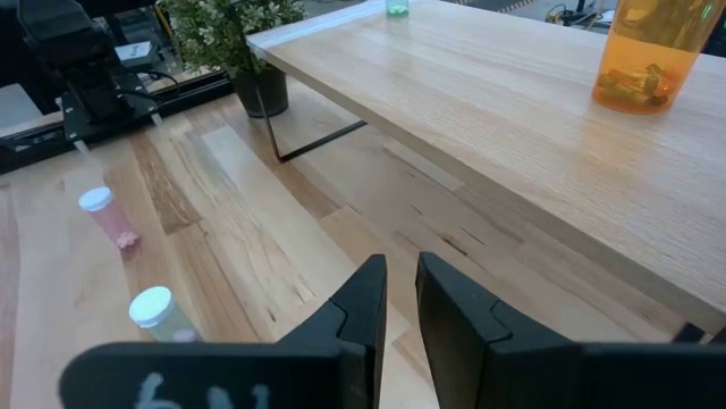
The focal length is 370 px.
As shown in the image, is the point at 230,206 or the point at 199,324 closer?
the point at 199,324

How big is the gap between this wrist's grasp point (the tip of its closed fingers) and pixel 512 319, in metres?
0.045

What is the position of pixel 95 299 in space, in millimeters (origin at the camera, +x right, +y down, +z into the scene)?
(-247, 80, 329)

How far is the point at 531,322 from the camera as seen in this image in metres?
0.066

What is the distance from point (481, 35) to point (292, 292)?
0.862ft

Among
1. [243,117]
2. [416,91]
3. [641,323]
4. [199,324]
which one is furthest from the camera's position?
[243,117]

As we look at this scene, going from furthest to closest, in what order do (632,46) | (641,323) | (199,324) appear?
1. (199,324)
2. (641,323)
3. (632,46)

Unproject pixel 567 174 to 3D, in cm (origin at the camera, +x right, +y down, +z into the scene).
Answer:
(8.8, -1.6, 16.2)

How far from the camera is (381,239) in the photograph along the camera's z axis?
347mm

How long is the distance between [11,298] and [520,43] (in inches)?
19.57

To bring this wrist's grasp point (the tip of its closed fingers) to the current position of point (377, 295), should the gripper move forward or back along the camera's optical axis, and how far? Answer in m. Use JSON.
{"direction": "back", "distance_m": 0.033}

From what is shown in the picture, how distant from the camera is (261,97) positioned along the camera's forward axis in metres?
0.510

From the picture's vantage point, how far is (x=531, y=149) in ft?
0.585

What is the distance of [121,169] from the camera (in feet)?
1.606

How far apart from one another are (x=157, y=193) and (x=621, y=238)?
46.3cm

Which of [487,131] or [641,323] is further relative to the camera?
[641,323]

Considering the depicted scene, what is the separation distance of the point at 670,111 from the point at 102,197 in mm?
430

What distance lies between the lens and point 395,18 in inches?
13.99

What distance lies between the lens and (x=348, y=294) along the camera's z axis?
2.99 inches

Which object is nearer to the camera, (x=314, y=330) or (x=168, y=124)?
(x=314, y=330)

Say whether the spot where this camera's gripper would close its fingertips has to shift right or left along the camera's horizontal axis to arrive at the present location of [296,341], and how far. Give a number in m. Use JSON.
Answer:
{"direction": "left", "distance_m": 0.022}

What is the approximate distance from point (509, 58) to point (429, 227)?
0.524ft

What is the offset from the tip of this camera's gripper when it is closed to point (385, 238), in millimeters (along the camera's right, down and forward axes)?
(4, 7, 237)

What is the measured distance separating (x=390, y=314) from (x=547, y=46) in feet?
0.762

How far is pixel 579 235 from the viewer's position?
140 mm

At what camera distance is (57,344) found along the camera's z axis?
0.298 metres

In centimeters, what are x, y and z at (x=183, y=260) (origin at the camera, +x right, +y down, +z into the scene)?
(-17.9, 4.8, 35.3)
